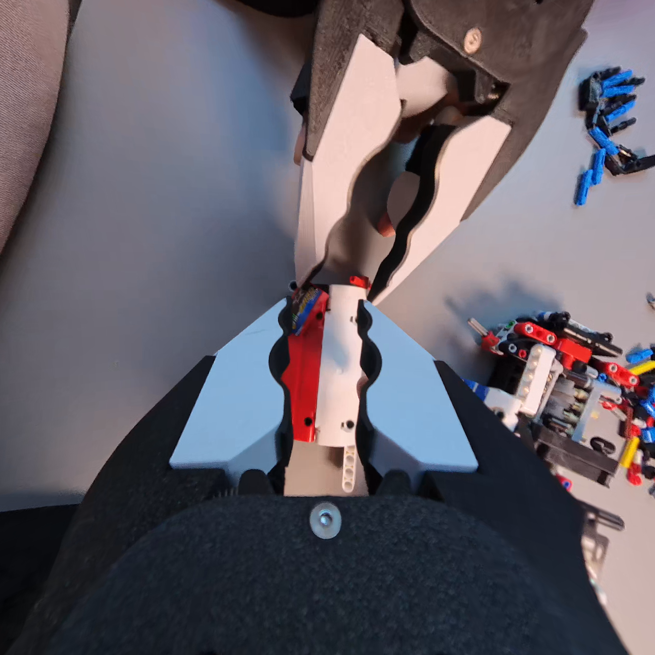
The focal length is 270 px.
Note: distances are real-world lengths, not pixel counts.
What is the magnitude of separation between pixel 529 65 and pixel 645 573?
0.35 meters

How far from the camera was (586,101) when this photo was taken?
19.2 cm

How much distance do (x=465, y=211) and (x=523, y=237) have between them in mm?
94

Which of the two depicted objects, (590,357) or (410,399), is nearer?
(410,399)

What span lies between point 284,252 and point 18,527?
22.1 centimetres

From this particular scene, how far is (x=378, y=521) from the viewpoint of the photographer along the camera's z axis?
0.05 meters

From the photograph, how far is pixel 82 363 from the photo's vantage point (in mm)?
169

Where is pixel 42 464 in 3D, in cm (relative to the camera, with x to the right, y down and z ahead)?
(-17.4, 8.4, 16.8)

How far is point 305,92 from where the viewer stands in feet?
0.36

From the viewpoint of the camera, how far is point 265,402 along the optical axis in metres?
0.08

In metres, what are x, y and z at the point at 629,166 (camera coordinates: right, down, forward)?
(0.216, -0.115, 0.196)

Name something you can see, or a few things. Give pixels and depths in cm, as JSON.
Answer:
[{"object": "car", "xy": [567, 382], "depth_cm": 16.5}, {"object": "assembly", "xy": [326, 372], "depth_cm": 16.4}]

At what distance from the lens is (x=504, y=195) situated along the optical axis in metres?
0.19

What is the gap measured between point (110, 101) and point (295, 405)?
0.708 feet

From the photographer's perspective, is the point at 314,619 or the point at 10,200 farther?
the point at 10,200

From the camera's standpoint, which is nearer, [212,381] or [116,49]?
[212,381]

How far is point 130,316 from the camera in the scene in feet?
0.56

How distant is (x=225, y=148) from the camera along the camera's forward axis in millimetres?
174
